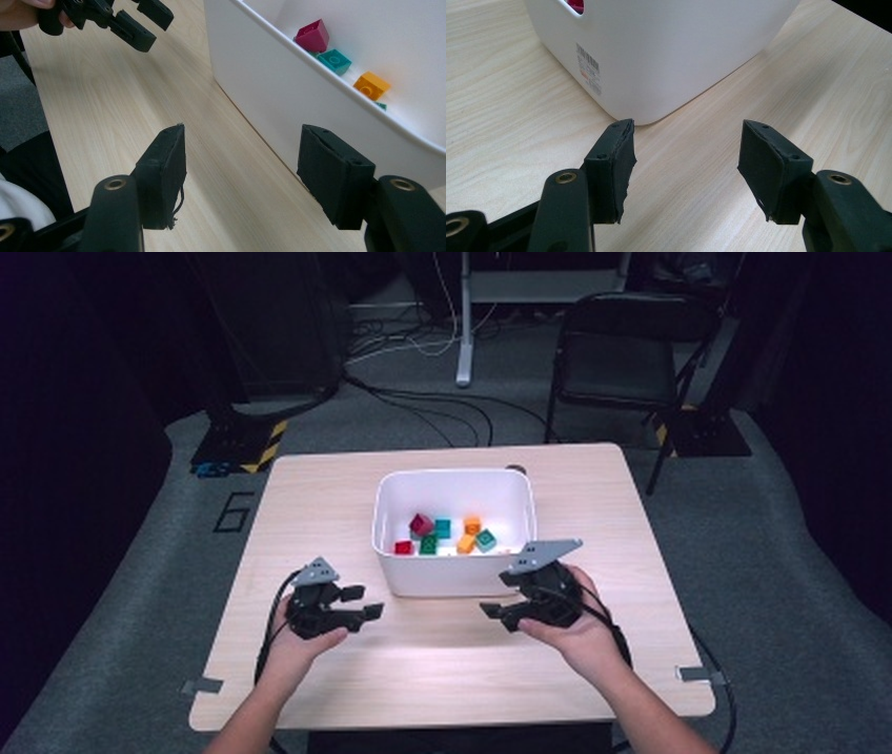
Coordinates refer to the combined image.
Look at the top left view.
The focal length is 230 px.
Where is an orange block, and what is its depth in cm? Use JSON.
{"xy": [371, 85], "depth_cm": 26.0}
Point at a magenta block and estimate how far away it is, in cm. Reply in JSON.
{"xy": [312, 36], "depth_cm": 28.6}
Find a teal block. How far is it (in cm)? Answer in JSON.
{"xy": [334, 60], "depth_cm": 30.3}
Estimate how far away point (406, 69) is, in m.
0.254
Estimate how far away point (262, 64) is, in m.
0.179
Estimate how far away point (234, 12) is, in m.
0.174
